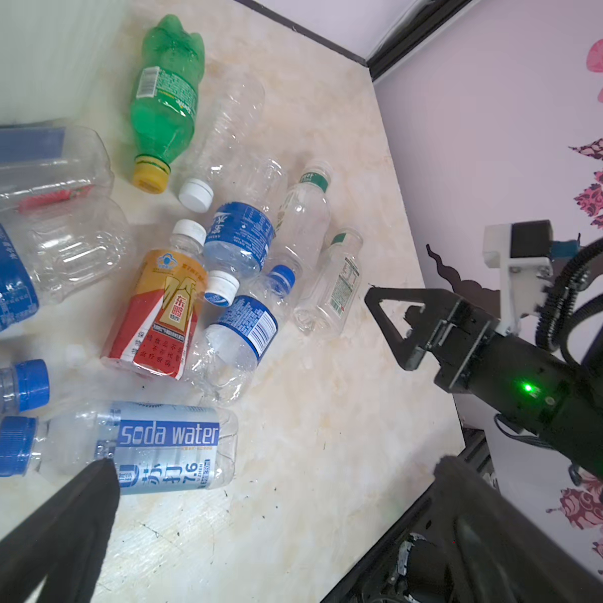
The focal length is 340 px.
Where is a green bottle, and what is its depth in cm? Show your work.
Position in the image: (165, 95)
Opposite edges: (133, 99), (196, 109)
Size in the image = √((196 − 133)² + (109 − 99)²) = 64 px
Actual size ≈ 5.5 cm
Distance = focal length × actual size ÷ size in the image = 340 × 5.5 ÷ 64 = 29.2 cm
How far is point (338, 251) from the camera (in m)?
0.417
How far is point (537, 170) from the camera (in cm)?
54.6
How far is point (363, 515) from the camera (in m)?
0.422
